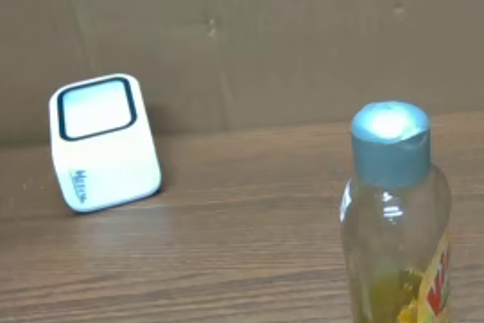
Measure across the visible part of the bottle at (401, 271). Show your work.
Physical size ≈ 4.2 cm
Edge pixels: (348, 273), (448, 270)
Size in pixels = √((448 − 348)² + (273 − 270)²) = 100 px
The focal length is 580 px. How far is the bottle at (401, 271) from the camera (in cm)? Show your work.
Distance = focal length × physical size / size in pixels = 580 × 4.2 / 100 = 24.4 cm
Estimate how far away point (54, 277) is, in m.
0.453
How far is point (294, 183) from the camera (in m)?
0.528
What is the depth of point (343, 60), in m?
0.605
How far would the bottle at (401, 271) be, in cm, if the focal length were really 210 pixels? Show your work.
Distance = focal length × physical size / size in pixels = 210 × 4.2 / 100 = 8.8 cm
